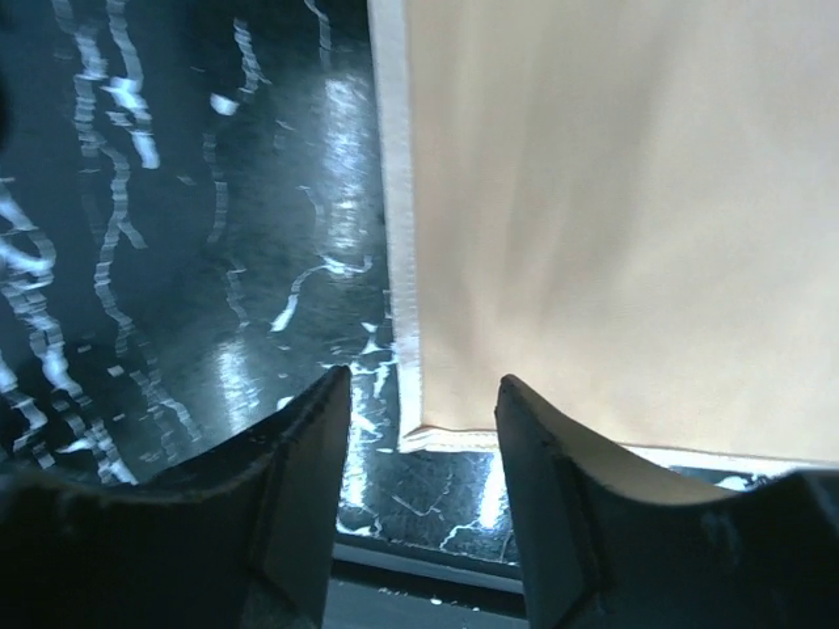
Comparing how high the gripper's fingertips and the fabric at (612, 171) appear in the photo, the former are lower.
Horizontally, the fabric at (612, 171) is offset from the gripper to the right.
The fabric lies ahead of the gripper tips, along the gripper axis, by 1.5 inches.
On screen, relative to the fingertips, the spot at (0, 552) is lower.
